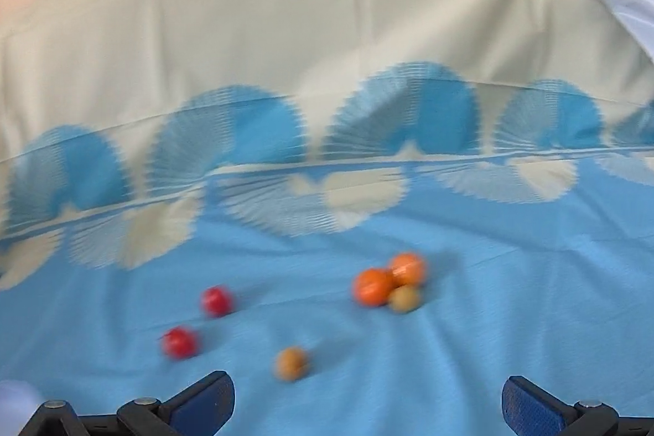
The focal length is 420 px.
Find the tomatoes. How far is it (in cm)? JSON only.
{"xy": [180, 342], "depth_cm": 35.0}
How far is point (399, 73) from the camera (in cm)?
54.1
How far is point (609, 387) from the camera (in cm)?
29.8
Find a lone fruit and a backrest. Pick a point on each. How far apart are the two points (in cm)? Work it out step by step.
Lone fruit: at (291, 364), depth ~ 32.8 cm
Backrest: at (290, 47), depth ~ 53.4 cm
Offset in the image plane ~ 41.2 cm
Depth offset = 53.4 - 32.8 = 20.6 cm
Straight-line distance = sqrt(offset in the image plane**2 + depth offset**2) = sqrt(41.2**2 + 20.6**2) = 46.1 cm
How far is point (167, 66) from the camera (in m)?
0.501
